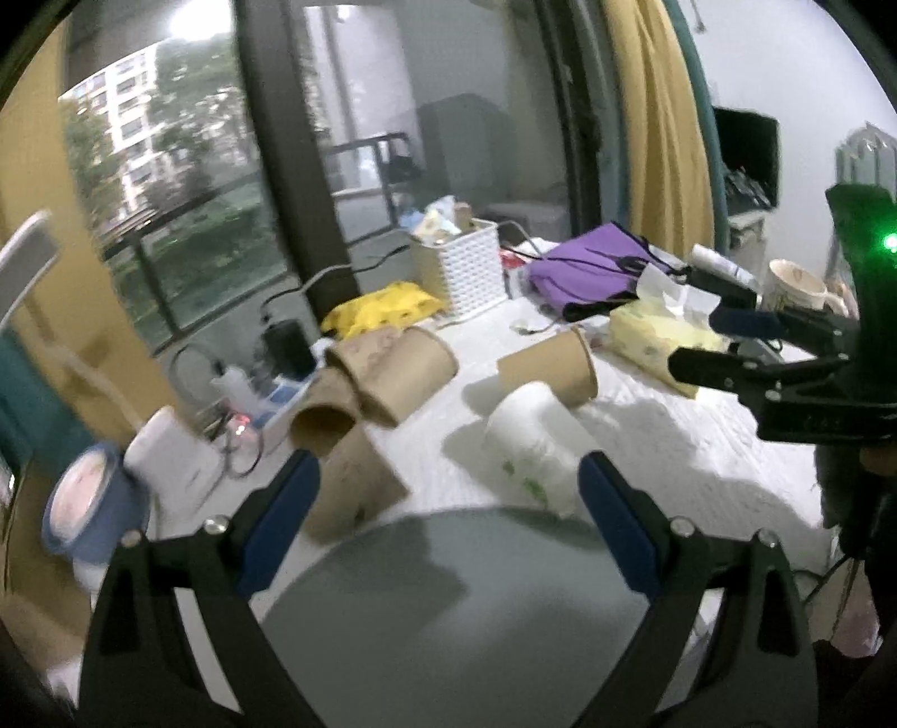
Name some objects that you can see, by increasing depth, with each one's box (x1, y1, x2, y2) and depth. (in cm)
1. white paper cup: [484, 382, 599, 517]; 21.4 cm
2. brown paper cup: [303, 424, 408, 543]; 21.8 cm
3. brown paper cup: [497, 328, 598, 407]; 27.5 cm
4. yellow tissue pack: [609, 300, 727, 398]; 29.6 cm
5. brown paper cup: [290, 367, 361, 458]; 32.1 cm
6. brown paper cup: [361, 327, 459, 426]; 32.3 cm
7. brown paper cup: [325, 326, 402, 388]; 34.1 cm
8. yellow tissue pack: [321, 282, 443, 339]; 42.5 cm
9. white woven basket: [412, 219, 507, 322]; 43.5 cm
10. purple bag: [529, 223, 674, 321]; 44.1 cm

